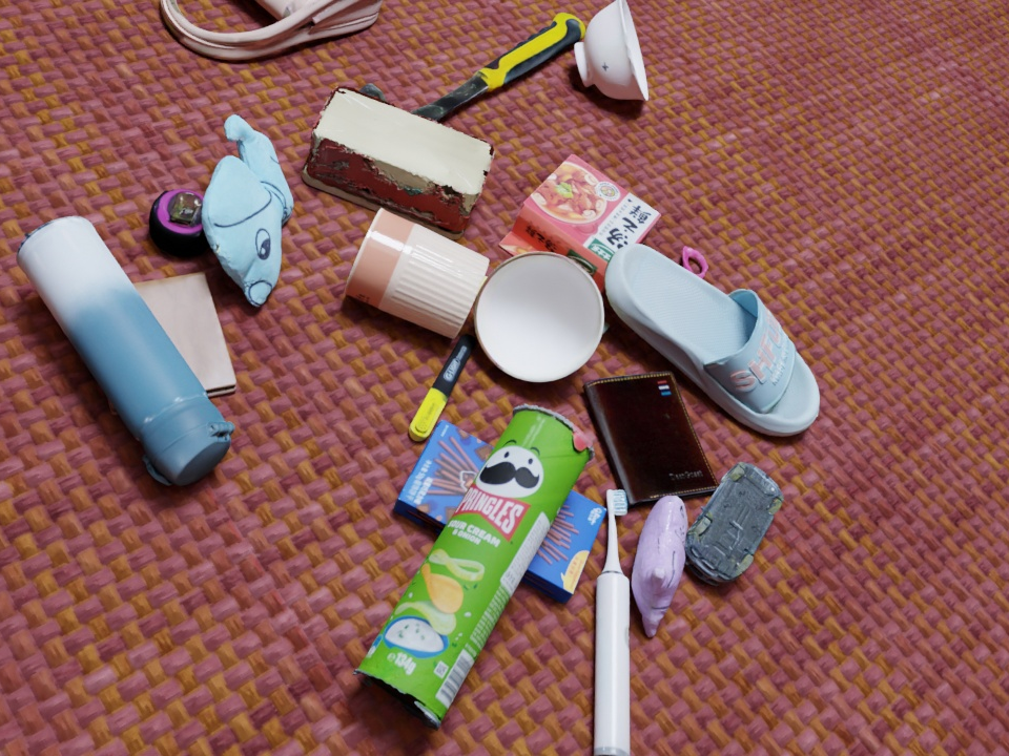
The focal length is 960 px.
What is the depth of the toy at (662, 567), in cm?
77.1
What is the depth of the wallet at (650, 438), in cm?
86.2
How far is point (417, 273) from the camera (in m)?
0.819
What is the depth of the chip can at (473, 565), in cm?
70.1
